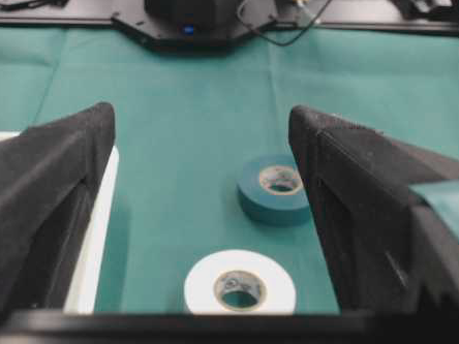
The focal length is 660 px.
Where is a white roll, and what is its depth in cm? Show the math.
Position in the image: (233, 281)
Endpoints: (185, 282), (293, 282)
Apparent size = 293 - 185 = 108 px
Real size: about 7.4 cm
Depth = focal length * real size / apparent size = 660 * 7.4 / 108 = 45.2 cm
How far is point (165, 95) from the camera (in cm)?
69.1
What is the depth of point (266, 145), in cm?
62.2
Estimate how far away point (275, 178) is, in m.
0.560
